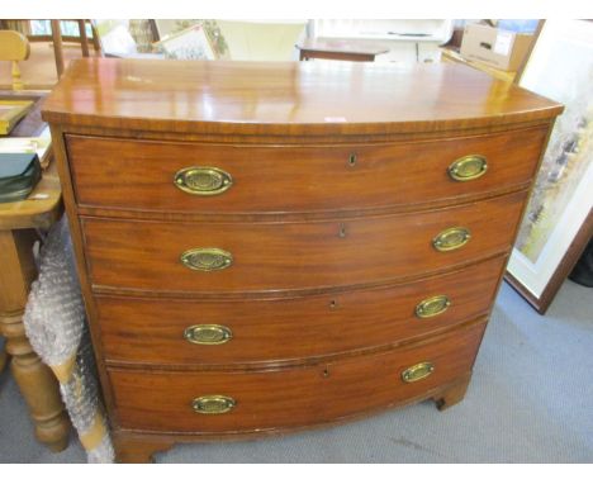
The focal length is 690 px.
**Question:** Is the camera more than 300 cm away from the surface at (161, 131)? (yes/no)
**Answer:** No.

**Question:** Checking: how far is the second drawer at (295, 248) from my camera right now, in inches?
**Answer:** 63.2 in.

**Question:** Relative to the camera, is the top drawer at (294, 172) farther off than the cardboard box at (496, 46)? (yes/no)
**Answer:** No.

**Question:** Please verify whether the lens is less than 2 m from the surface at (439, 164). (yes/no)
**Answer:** Yes.

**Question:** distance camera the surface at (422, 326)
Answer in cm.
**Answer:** 191.6 cm.

